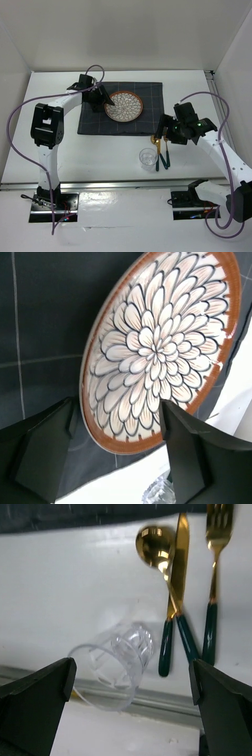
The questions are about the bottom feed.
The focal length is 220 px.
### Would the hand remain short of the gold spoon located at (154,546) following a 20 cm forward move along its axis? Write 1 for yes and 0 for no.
0

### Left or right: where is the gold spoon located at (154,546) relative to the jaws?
right

